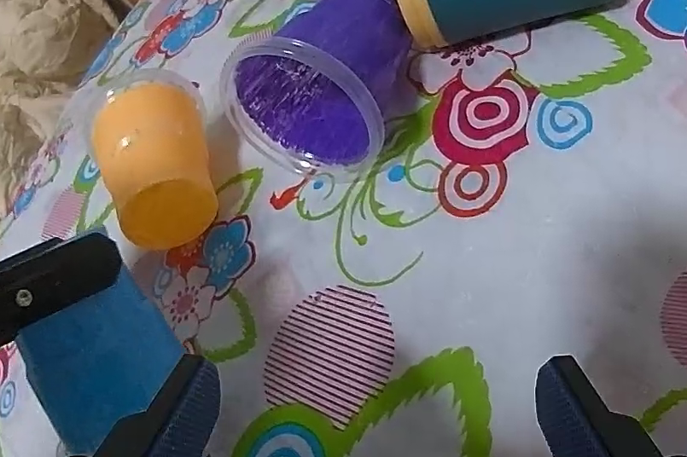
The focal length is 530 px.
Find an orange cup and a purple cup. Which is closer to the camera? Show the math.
Orange cup: at (150, 153), depth ≈ 24.1 cm
Purple cup: at (306, 95), depth ≈ 26.6 cm
Compare the depths: 24.1 < 26.6
Closer to the camera: orange cup
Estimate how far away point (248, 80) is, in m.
0.235
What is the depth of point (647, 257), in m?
0.164
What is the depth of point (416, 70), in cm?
26.3
